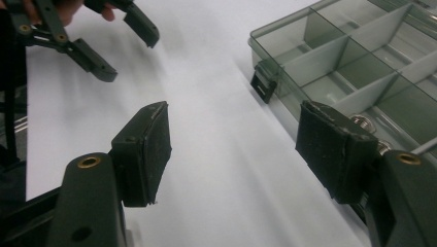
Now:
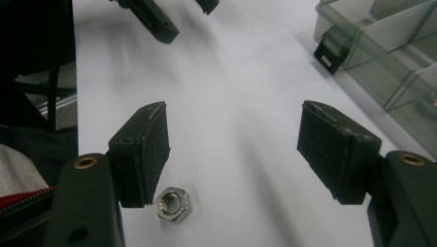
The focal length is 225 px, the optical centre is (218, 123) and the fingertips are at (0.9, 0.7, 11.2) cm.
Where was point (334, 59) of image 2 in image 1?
[265, 90]
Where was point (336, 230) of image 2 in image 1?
out of view
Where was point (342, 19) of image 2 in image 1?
[267, 54]
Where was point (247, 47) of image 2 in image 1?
[192, 77]
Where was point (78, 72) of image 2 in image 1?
[30, 106]
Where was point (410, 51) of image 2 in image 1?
[336, 78]
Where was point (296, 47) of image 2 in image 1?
[237, 75]
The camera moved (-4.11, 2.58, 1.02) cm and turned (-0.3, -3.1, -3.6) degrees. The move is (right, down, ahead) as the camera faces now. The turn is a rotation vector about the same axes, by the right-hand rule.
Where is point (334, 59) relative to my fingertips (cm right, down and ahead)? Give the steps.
Same point in image 1: (265, 90)
Lens distortion: small
Without the rotation = (265, 90) rotated by (0.3, 3.1, 3.6) degrees = (280, 92)
Shift in x = 280 − 334 = -54 px
Pixels from centre = 280 − 218 = 62 px
Depth = (focal length × move right − pixels from centre × move ahead) ÷ shift = (225 × (-4.11) − 62 × 1.02) ÷ (-54) = (-924.75 − 63.24) ÷ (-54) = -987.99 ÷ (-54) = 18.3 cm
Right of the camera = (x − centre x) × depth ÷ focal length = (334 − 218) × 18.3 ÷ 225 = 9.4 cm
Down from the camera = (y − centre y) × depth ÷ focal length = (59 − 123) × 18.3 ÷ 225 = -5.2 cm
From the fingertips = (right, down, depth) − fingertips = (9.4, -5.2, 18.3) − (0.9, 0.7, 11.2) = (8.5, -5.9, 7.1) cm
Between the fingers? no
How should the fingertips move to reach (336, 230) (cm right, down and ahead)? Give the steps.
Same point in image 1: out of view, so can't triangulate
Depth ≈ 13.5 cm
Right of the camera = (x − centre x) × depth ÷ focal length = (336 − 218) × 13.5 ÷ 225 = 7.1 cm
Down from the camera = (y − centre y) × depth ÷ focal length = (230 − 123) × 13.5 ÷ 225 = 6.4 cm
From the fingertips = (right, down, depth) − fingertips = (7.1, 6.4, 13.5) − (0.9, 0.7, 11.2) = (6.2, 5.7, 2.3) cm
Between the fingers? no
